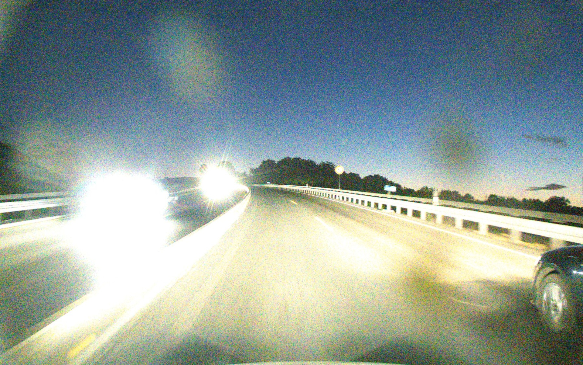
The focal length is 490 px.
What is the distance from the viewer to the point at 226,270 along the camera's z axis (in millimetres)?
8338

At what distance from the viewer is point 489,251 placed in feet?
36.4

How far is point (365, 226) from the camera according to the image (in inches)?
663

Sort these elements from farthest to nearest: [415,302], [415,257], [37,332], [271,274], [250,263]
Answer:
[415,257]
[250,263]
[271,274]
[415,302]
[37,332]

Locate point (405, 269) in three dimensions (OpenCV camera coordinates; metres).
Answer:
(1.91, 1.51, 8.60)

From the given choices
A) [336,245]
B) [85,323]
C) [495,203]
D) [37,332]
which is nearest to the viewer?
[37,332]

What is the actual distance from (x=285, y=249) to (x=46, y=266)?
4802 mm

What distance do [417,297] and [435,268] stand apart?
8.06 ft

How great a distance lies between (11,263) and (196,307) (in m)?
4.89

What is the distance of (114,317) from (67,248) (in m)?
6.79

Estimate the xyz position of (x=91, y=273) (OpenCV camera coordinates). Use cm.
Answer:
(-339, 148, 810)

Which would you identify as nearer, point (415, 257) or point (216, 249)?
point (415, 257)

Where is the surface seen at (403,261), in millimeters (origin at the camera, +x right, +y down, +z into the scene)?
(2109, 1528, 9622)

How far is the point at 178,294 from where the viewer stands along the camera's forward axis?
661cm

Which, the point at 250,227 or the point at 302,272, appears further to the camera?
the point at 250,227

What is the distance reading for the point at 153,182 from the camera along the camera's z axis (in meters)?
23.7

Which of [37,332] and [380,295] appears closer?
[37,332]

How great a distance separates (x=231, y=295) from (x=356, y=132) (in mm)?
39318

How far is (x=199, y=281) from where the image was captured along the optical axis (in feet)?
24.4

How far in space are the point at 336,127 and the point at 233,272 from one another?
37.5m

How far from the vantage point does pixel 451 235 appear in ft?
46.6

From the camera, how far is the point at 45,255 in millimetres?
9798

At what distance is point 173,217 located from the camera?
20.3 m
